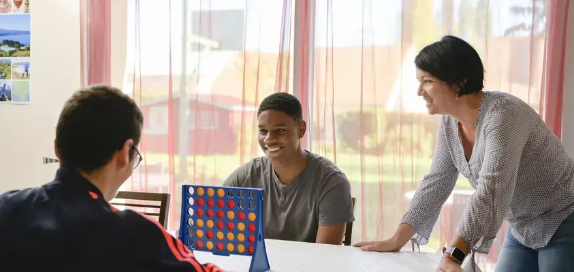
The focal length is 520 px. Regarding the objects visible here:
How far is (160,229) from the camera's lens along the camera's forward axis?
91 centimetres

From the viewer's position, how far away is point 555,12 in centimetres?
249

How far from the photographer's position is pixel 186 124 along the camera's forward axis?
3062 millimetres

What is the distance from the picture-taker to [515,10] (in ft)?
8.38

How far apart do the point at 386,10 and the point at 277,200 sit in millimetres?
1303

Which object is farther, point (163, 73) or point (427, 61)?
point (163, 73)

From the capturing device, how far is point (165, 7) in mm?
3072

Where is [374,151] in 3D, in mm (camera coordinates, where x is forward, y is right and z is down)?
(2752, 458, 81)

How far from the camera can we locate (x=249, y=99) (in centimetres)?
293

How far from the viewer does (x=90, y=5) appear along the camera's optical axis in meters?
3.13

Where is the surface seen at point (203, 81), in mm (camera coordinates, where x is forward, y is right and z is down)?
(3012, -478, -315)

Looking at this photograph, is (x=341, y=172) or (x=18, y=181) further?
(x=18, y=181)

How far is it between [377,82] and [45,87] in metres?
2.08

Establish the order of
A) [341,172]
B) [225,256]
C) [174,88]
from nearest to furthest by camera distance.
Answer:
[225,256] < [341,172] < [174,88]

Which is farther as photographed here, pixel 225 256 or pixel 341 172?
pixel 341 172

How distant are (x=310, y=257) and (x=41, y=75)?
2.53 m

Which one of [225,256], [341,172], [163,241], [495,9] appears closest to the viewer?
[163,241]

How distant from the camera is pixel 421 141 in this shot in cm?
269

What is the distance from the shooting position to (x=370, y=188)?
9.09 feet

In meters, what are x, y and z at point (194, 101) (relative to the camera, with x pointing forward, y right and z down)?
(3.04, -0.54, -0.20)

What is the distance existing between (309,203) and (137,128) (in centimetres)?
98

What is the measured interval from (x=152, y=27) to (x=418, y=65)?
2.00m

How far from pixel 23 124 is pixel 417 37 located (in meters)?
2.50
